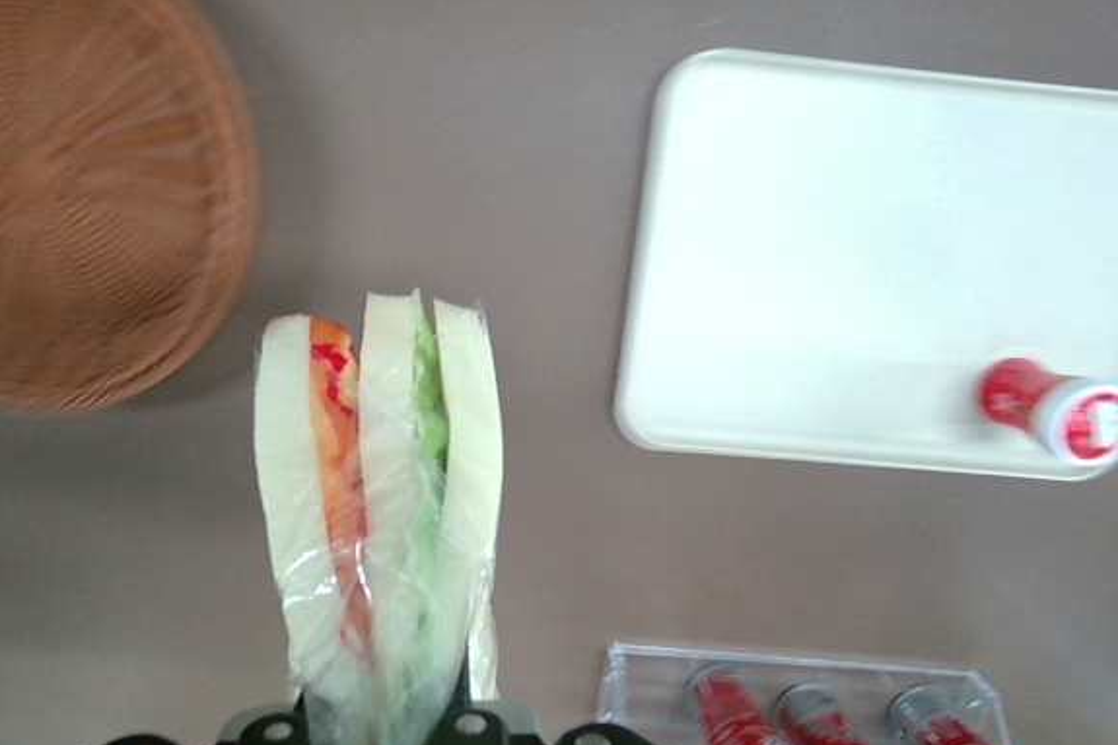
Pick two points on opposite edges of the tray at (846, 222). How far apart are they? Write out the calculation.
Physical span ≈ 27.2 cm
Opposite edges: (863, 464), (894, 68)
Span in the image = √((894 - 863)² + (464 - 68)²) = 397 px
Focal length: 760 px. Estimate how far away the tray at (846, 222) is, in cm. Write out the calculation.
Depth = focal length · physical span / span in the image = 760 · 27.2 / 397 = 52.1 cm
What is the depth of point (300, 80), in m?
0.479
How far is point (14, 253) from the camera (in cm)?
49.7
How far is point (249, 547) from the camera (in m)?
0.577
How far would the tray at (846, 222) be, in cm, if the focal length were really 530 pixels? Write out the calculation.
Depth = focal length · physical span / span in the image = 530 · 27.2 / 397 = 36.3 cm
